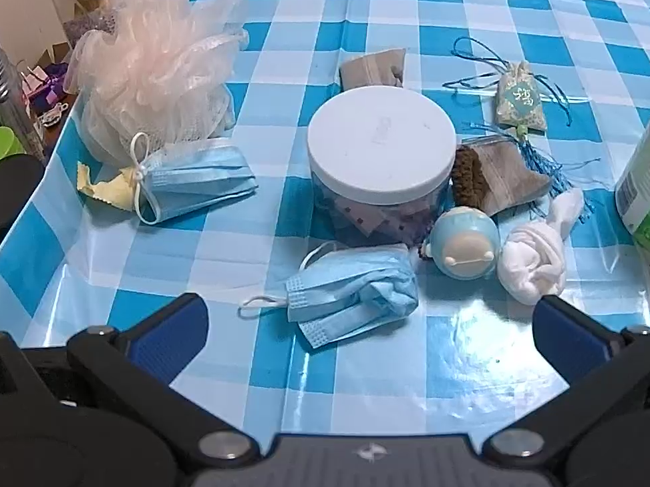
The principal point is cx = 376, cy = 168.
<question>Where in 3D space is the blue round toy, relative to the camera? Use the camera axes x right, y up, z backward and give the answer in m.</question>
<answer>[0.056, -0.037, -0.301]</answer>
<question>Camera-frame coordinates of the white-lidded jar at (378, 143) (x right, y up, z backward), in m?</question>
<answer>[0.004, 0.023, -0.315]</answer>
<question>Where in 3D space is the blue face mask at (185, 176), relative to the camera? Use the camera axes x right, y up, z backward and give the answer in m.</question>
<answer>[-0.132, 0.003, -0.337]</answer>
